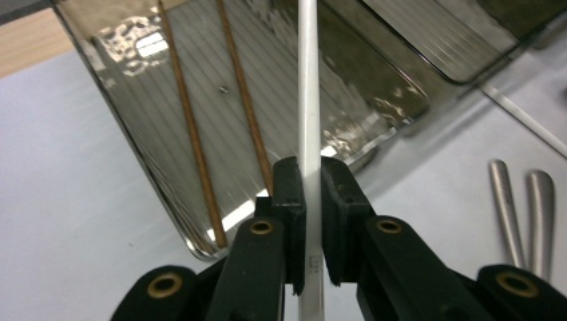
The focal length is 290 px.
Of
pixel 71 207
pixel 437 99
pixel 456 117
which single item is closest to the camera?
pixel 437 99

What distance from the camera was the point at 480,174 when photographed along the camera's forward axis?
0.764 feet

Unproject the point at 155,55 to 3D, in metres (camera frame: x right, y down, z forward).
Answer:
(-0.118, -0.098, 0.269)

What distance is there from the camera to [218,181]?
8.72 inches

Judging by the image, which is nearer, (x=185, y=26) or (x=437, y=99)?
(x=437, y=99)

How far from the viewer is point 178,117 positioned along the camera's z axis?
0.799 ft

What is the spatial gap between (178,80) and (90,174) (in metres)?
0.104

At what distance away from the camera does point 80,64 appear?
0.265 m

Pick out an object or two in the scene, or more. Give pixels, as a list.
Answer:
- white chopstick (308, 80)

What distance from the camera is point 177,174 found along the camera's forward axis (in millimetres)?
223

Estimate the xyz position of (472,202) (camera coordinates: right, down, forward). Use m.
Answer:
(0.147, 0.032, 0.224)

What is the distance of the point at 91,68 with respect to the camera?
0.564 feet

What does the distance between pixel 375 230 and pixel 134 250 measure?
0.626 feet

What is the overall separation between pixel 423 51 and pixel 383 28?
4.60 inches

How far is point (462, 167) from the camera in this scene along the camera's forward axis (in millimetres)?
235

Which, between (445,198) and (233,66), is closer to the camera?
(445,198)

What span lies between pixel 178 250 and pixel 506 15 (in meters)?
0.364

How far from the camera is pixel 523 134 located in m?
0.249
